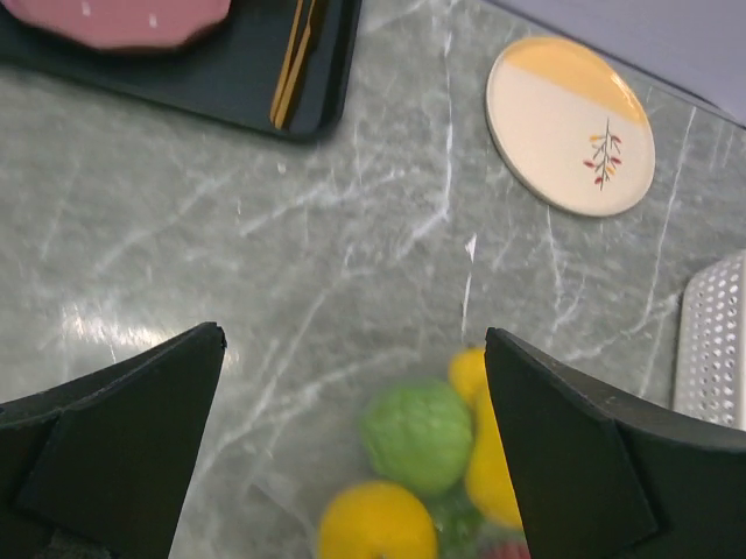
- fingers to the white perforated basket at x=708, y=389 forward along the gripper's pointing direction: 4 inches.
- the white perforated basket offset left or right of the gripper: 11 inches to the right.
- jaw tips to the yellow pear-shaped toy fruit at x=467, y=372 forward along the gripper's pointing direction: 3 inches.
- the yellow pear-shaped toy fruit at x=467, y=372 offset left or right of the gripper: 3 inches to the right.
